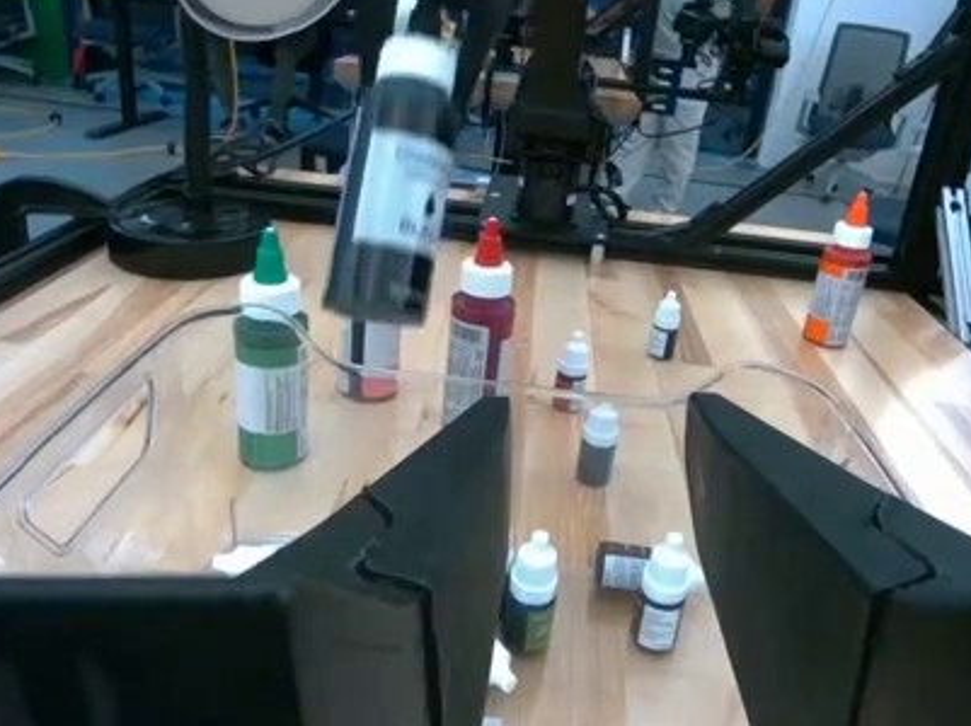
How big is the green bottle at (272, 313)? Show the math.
True size ≈ 12.3 cm
Endpoints: (272, 226), (272, 470)
Size in the image = 470 - 226 = 244 px
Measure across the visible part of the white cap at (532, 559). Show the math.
True size ≈ 2.6 cm
Endpoints: (532, 533), (532, 603)
Size in the image = 603 - 533 = 70 px
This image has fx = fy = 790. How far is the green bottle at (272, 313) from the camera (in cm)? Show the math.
Distance from the camera = focal length × true size / size in the image = 790 × 12.3 / 244 = 39.8 cm
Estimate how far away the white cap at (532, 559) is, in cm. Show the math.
Distance from the camera = focal length × true size / size in the image = 790 × 2.6 / 70 = 29.3 cm
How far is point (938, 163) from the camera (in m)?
0.75
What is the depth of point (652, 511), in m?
0.40
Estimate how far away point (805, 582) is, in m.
0.07
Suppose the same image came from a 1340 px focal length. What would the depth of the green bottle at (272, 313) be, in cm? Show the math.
Distance from the camera = focal length × true size / size in the image = 1340 × 12.3 / 244 = 67.5 cm
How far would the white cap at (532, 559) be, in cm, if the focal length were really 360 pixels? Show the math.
Distance from the camera = focal length × true size / size in the image = 360 × 2.6 / 70 = 13.4 cm
